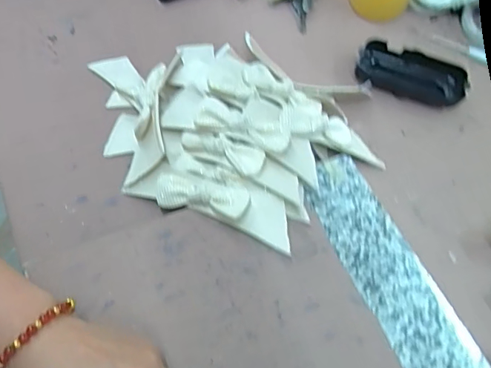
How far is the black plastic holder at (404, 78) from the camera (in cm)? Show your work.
Endpoints: (357, 59), (467, 91)
Real size: about 12.2 cm
Size in the image = sqrt((467 - 357)^2 + (91 - 59)^2) = 115 px
Focal length: about 440 px
Depth = focal length * real size / size in the image = 440 * 12.2 / 115 = 46.7 cm
